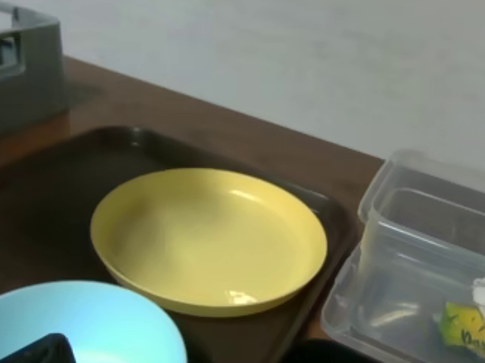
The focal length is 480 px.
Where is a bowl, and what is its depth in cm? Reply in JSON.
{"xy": [210, 240], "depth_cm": 39.9}
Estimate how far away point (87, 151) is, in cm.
49.1
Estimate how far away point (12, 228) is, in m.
0.369
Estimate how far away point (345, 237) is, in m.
0.437
